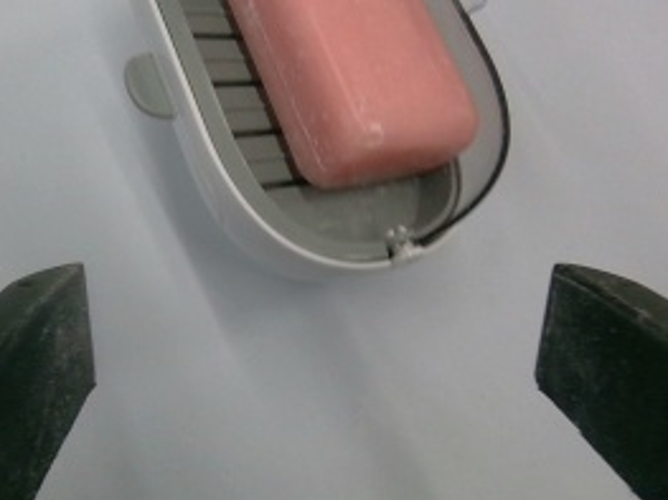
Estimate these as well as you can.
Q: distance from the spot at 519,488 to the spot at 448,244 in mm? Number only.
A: 81
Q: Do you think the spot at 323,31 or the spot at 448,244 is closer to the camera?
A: spot at 323,31
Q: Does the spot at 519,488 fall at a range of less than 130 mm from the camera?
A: no
